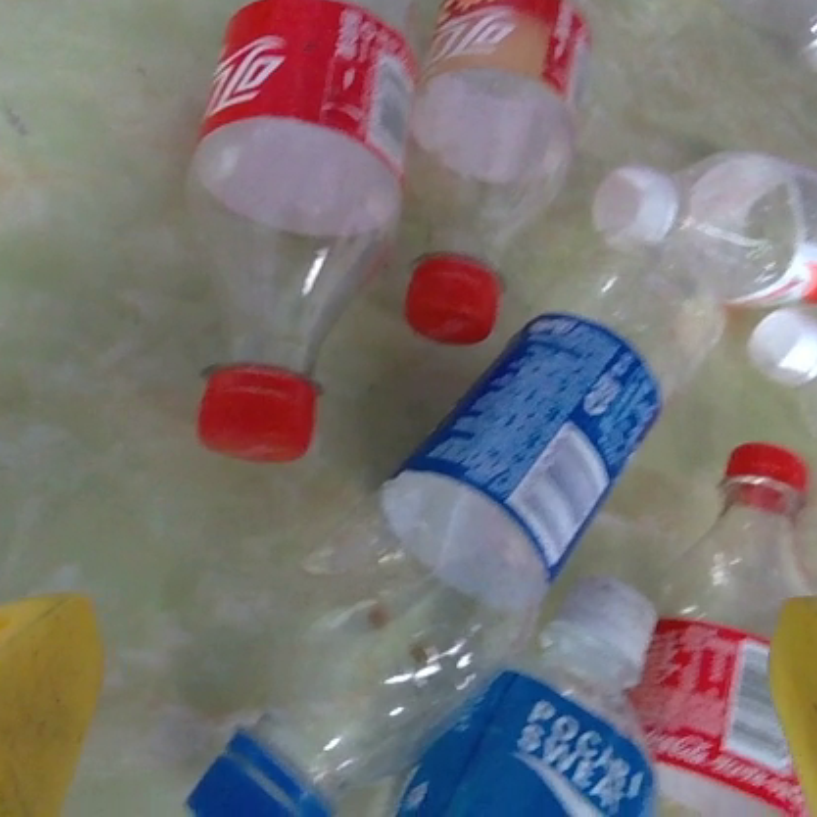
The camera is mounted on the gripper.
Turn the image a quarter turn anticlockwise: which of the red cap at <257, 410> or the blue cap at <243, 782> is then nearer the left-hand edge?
The red cap
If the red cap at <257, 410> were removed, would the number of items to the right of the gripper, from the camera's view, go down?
No
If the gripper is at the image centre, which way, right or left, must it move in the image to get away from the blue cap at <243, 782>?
Right
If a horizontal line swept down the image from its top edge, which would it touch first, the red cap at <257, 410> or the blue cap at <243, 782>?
The red cap
